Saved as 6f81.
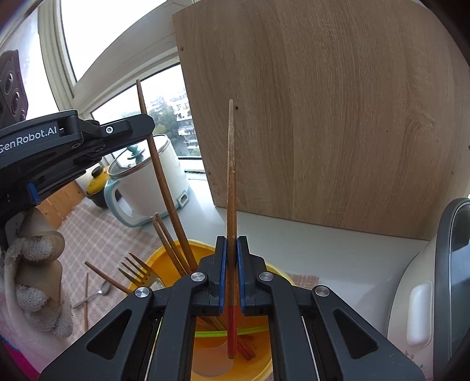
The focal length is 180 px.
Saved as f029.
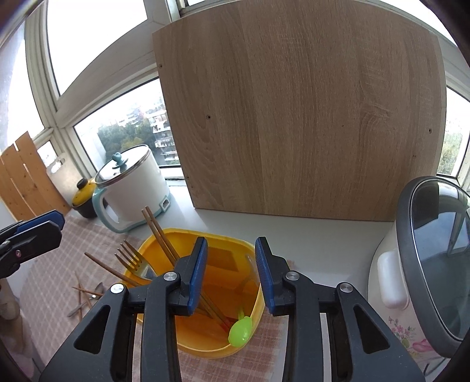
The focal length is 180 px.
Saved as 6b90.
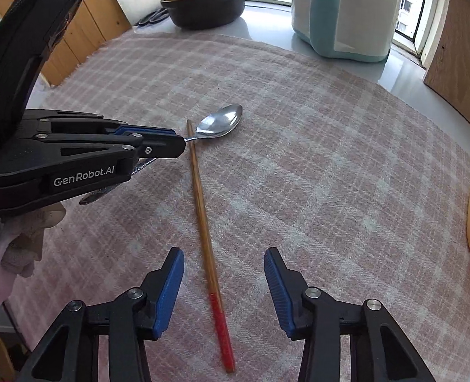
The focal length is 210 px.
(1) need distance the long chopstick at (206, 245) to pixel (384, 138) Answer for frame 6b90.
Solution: roughly 19.5 centimetres
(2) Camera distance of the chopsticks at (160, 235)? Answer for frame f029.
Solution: roughly 19.0 centimetres
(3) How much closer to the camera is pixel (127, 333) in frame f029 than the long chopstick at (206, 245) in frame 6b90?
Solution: 9.8 centimetres
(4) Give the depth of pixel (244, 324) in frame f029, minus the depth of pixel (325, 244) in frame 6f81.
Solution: -16.5 centimetres
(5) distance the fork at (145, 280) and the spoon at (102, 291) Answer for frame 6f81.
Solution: roughly 27.1 centimetres
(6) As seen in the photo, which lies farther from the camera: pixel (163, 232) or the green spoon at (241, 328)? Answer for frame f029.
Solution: pixel (163, 232)
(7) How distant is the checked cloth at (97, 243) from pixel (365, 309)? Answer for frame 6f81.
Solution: roughly 62.1 centimetres
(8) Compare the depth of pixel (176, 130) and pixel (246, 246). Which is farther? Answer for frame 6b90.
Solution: pixel (176, 130)
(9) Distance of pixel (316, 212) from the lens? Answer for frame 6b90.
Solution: roughly 15.1 centimetres
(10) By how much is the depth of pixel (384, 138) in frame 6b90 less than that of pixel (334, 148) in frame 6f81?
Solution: 4.6 centimetres
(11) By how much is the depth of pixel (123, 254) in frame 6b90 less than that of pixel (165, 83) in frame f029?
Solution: 12.1 centimetres
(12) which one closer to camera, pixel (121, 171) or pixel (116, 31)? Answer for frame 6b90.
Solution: pixel (121, 171)
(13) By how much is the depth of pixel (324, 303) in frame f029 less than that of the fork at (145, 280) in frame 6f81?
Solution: 8.2 centimetres
